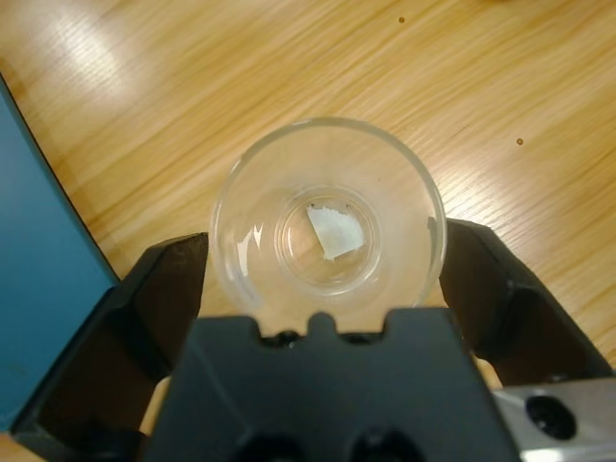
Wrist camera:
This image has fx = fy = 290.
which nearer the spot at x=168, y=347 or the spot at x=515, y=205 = the spot at x=168, y=347
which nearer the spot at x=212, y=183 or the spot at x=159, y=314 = the spot at x=159, y=314
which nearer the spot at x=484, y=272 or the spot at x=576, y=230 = the spot at x=484, y=272
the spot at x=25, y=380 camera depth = 0.18 m
